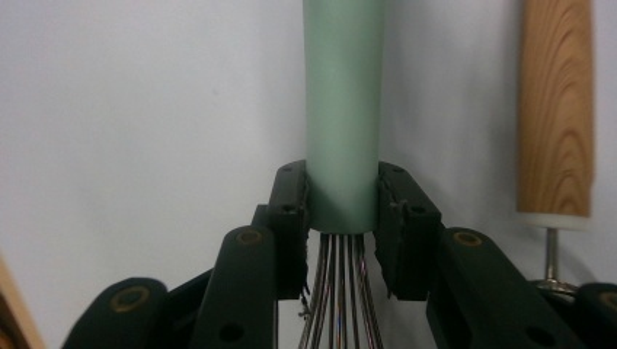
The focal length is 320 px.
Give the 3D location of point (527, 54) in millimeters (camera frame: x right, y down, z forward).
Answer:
(72, -39, 103)

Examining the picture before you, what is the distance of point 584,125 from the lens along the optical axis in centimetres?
9.3

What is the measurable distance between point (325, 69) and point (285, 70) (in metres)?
0.05

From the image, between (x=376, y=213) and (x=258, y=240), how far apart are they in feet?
0.12

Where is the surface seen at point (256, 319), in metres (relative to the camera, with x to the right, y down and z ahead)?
(-0.008, 0.023, 0.051)

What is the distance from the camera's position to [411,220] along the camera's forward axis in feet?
0.24

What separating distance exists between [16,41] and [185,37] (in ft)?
0.28

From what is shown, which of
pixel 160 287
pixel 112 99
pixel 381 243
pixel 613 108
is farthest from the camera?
pixel 112 99

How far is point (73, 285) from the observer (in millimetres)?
144

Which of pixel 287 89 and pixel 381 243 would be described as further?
pixel 287 89

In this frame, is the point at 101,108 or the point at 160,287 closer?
the point at 160,287

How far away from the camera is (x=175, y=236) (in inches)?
5.40

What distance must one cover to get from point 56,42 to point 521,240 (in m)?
0.22

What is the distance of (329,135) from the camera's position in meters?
0.09

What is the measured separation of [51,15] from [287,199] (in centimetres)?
15.4

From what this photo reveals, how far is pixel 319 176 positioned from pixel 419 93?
0.06m

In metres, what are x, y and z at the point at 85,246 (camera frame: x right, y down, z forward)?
(-0.101, 0.033, 0.143)

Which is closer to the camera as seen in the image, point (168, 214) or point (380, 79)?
point (380, 79)

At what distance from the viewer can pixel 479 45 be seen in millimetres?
121

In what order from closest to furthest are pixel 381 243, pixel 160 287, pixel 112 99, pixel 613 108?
pixel 160 287
pixel 381 243
pixel 613 108
pixel 112 99

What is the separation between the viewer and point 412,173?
0.408ft

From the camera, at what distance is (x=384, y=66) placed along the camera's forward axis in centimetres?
12.6

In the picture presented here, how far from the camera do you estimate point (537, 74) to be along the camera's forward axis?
9.9 centimetres
